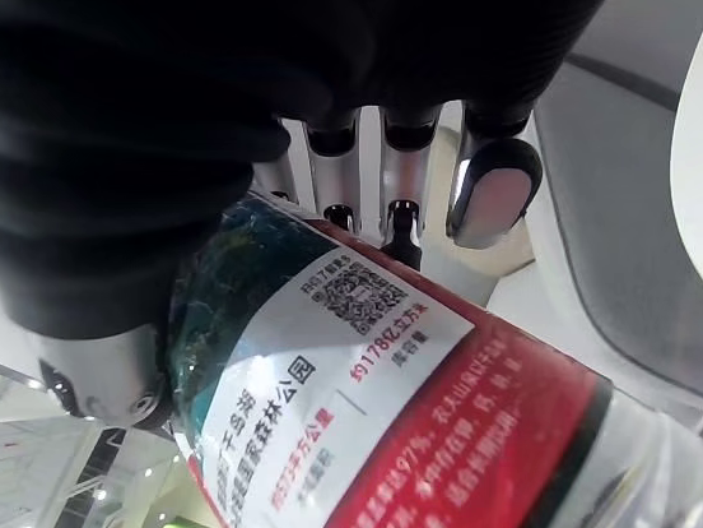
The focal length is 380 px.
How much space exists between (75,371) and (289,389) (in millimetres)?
42

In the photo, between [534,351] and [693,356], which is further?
[693,356]

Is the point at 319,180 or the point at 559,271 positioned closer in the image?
the point at 319,180

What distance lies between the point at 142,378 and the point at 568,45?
0.331 feet

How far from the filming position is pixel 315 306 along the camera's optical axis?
73 millimetres

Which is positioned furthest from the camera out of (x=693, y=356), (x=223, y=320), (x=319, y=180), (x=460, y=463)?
(x=693, y=356)

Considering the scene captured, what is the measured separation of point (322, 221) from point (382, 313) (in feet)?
0.115

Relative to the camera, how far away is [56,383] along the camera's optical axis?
0.074 metres

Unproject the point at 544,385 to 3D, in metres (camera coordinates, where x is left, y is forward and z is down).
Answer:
(-0.031, 0.061, 0.019)

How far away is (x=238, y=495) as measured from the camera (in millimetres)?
67

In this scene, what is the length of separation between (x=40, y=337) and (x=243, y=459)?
4.1 cm

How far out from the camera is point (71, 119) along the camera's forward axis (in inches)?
1.62

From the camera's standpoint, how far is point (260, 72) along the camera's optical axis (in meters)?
0.048

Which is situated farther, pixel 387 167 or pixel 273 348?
pixel 387 167

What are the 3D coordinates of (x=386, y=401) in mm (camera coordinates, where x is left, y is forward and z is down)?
(-6, 61, 22)

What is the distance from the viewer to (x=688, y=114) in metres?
0.316

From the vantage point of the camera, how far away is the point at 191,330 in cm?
8.1

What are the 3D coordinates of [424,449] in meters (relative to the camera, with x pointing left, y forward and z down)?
(-0.011, 0.056, 0.028)

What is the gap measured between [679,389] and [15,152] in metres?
0.578

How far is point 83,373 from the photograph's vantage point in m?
0.072

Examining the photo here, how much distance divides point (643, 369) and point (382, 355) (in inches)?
19.39

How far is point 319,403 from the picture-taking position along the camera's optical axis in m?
0.064

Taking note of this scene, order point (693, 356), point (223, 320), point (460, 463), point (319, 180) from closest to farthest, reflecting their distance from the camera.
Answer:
point (460, 463) → point (223, 320) → point (319, 180) → point (693, 356)
